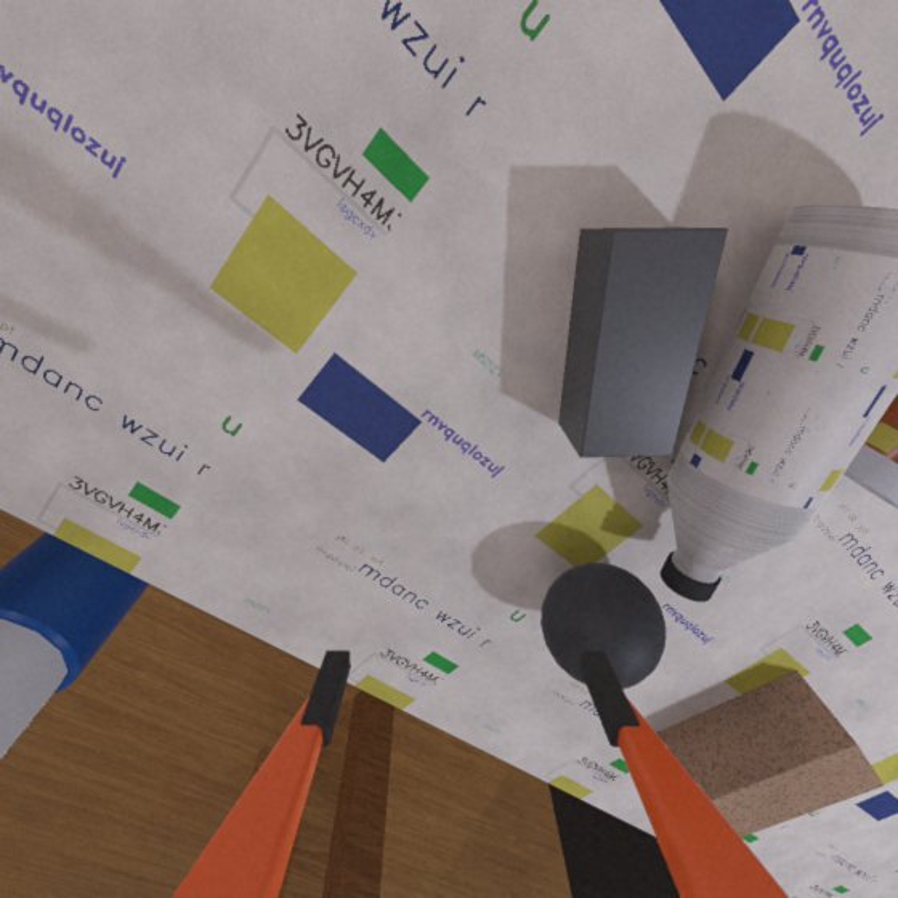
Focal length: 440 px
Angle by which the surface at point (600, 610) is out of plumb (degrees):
28 degrees
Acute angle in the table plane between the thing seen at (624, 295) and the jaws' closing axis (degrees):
88 degrees
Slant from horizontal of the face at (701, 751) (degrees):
90 degrees
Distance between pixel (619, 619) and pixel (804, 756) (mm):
229 millimetres
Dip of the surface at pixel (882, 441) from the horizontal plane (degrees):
65 degrees
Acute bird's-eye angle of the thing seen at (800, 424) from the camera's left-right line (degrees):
80 degrees
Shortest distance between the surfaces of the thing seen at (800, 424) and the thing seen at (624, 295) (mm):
16 millimetres
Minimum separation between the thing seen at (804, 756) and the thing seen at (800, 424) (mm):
183 millimetres
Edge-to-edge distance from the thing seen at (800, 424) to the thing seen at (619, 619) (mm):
9 millimetres
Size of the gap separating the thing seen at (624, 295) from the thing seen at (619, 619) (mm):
86 millimetres
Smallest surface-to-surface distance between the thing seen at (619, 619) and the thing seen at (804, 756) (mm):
166 millimetres
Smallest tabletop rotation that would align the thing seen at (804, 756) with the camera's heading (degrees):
55 degrees
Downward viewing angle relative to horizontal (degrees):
63 degrees
